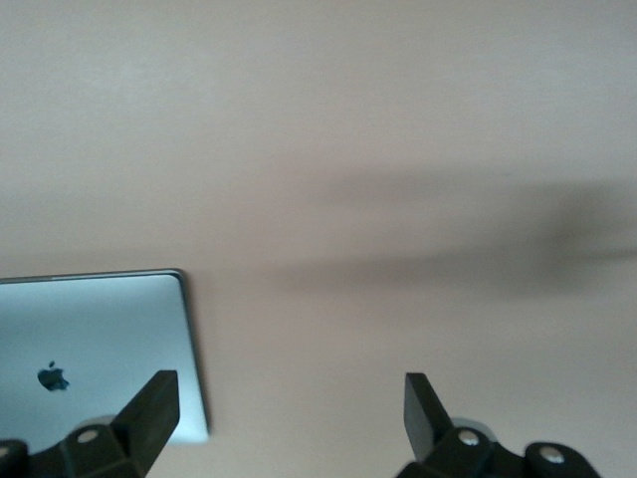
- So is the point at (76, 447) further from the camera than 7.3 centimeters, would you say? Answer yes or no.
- Yes.
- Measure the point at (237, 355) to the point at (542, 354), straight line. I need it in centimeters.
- Roughly 34.5 centimeters.
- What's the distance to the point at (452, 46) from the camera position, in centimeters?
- Roughly 34.2 centimeters.
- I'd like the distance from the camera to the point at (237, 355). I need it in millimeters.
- Roughly 418 millimeters.
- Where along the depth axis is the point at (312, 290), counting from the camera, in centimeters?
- Roughly 40.1 centimeters.
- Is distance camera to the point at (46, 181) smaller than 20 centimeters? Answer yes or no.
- No.
